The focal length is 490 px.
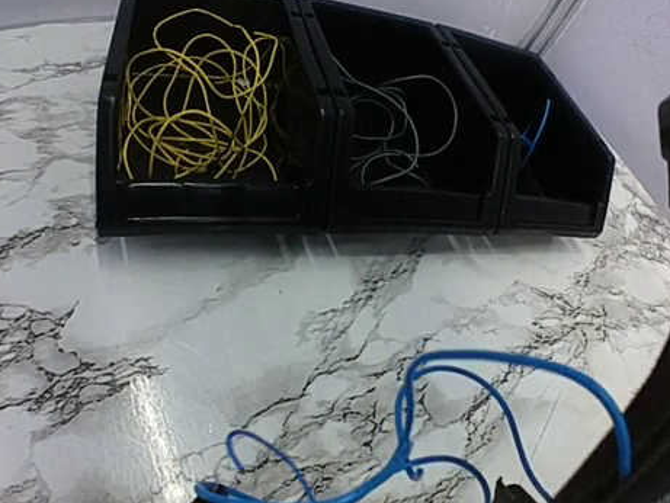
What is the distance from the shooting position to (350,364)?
0.257m

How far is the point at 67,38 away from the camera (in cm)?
34.0

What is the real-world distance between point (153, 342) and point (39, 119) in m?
0.182

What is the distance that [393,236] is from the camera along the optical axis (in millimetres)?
322

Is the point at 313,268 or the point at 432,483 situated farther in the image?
the point at 313,268

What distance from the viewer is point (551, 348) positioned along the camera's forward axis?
309 millimetres

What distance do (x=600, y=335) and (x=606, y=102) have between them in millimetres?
406

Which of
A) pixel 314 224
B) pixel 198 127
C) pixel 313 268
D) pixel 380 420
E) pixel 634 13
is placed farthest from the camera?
pixel 634 13

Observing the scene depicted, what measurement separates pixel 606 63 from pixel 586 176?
33.8 centimetres

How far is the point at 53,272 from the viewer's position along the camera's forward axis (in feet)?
0.754

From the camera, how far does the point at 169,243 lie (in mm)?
264

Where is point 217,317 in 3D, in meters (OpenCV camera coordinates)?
(-0.061, 0.034, 0.248)

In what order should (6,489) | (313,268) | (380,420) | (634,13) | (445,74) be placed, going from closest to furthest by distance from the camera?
1. (6,489)
2. (380,420)
3. (313,268)
4. (445,74)
5. (634,13)

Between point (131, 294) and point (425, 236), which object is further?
point (425, 236)

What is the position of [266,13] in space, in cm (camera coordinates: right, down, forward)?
(-4.9, -16.7, 31.7)

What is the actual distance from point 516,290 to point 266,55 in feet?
0.796

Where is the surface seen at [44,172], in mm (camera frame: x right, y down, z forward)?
(-178, -49, 263)

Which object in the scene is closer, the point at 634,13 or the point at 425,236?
the point at 425,236

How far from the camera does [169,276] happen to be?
252 mm

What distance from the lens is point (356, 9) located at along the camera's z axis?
33.8 cm

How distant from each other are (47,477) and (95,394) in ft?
0.150

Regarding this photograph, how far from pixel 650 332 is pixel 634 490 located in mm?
366

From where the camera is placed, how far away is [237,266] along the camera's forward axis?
0.886 feet
